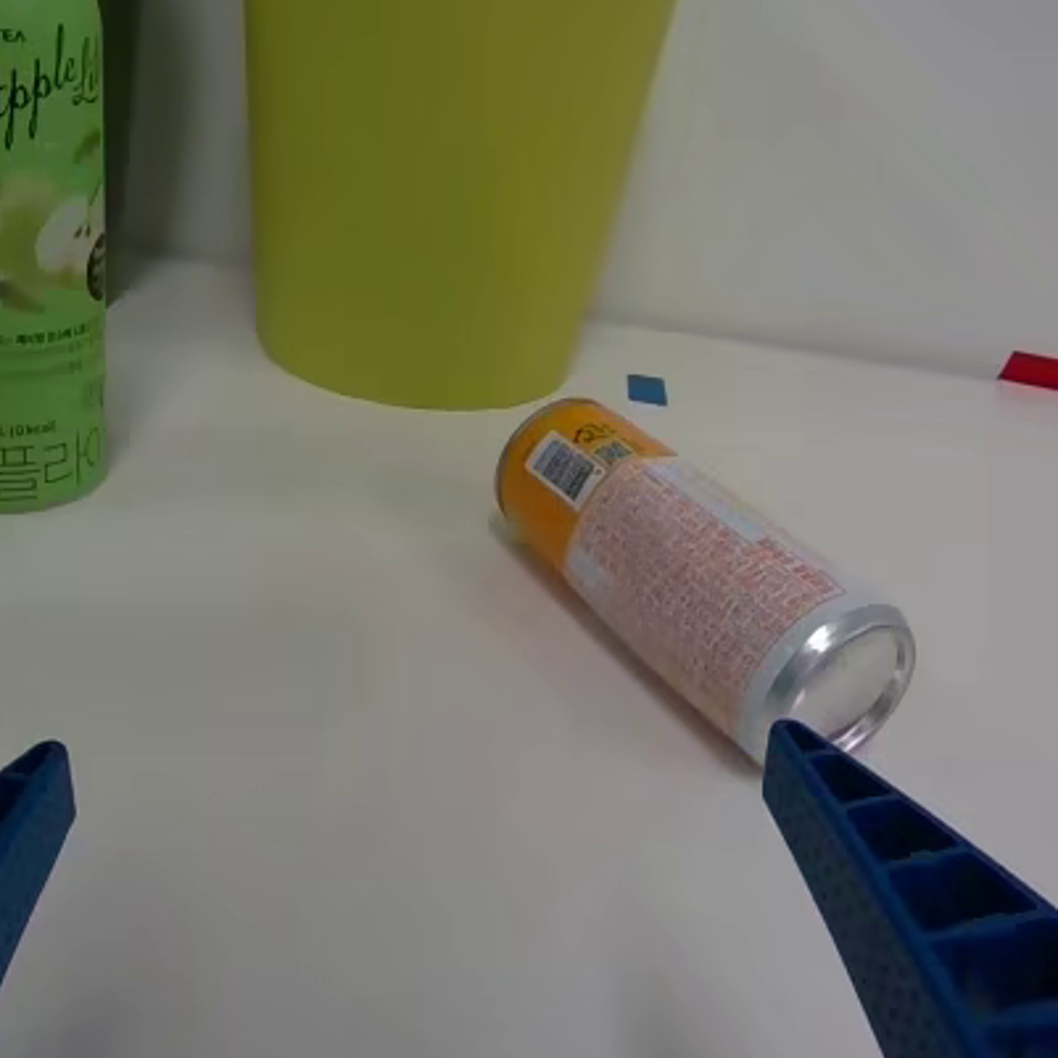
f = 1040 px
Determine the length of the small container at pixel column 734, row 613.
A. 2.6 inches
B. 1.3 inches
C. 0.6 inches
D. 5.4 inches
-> D. 5.4 inches
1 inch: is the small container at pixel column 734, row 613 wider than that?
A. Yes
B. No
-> A. Yes
